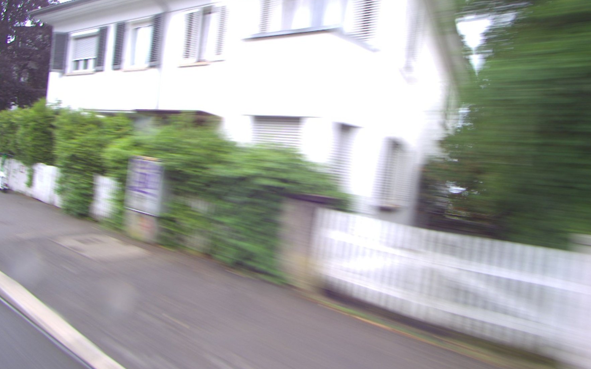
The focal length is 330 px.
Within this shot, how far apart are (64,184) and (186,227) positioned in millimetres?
5009

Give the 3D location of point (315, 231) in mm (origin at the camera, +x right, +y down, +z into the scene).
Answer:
(259, 598, 4387)

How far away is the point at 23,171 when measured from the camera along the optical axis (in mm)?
10697

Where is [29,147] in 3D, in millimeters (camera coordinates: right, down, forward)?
(-7714, -1022, 9949)

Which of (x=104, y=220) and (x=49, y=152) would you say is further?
(x=49, y=152)

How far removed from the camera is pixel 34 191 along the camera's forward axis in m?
10.0

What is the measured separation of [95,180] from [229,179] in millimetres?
4485

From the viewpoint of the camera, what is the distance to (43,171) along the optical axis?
9731mm

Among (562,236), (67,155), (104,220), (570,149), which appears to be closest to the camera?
(570,149)

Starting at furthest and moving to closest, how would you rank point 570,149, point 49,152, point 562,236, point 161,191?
point 49,152
point 161,191
point 562,236
point 570,149

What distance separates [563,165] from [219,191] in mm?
4335

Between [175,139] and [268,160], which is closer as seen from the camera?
[268,160]

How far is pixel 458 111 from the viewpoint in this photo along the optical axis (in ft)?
10.4

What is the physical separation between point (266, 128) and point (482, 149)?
4.13m

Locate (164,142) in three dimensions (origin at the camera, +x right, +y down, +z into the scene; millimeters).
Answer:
(-2320, -715, 6013)

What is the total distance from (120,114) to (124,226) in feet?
14.3

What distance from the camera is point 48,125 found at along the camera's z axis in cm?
995

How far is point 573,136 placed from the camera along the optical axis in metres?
3.33

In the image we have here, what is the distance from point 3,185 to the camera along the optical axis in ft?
34.8

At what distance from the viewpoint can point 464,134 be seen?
3.35 metres

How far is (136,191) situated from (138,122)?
17.7 ft

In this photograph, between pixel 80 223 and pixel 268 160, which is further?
pixel 80 223

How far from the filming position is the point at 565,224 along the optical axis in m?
3.34
